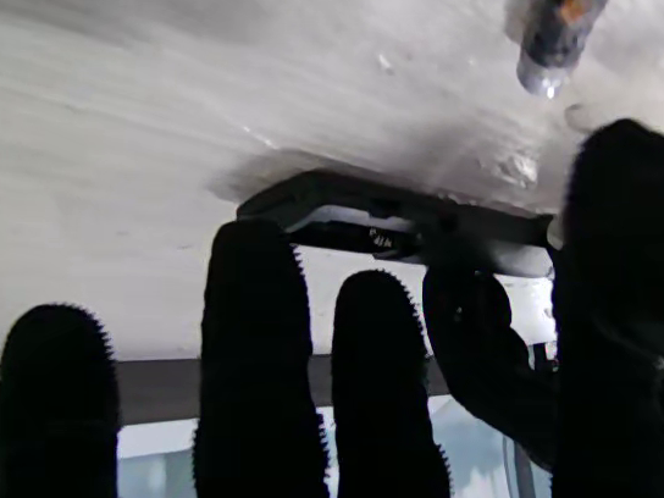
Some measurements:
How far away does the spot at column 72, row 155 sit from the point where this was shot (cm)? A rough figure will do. 15 centimetres
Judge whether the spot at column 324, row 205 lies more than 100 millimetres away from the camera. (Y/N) Y
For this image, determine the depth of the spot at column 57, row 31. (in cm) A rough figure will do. 11 centimetres
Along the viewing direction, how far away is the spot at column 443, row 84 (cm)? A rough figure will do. 13 centimetres
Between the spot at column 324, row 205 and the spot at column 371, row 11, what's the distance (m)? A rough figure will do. 0.07 metres
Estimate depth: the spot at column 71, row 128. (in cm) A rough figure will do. 14 centimetres
